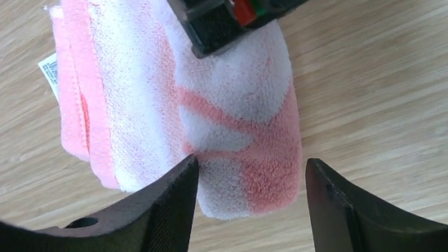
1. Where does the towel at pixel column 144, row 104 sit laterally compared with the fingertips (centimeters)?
6.4 centimeters left
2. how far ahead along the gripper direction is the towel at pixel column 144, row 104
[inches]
1.8 inches
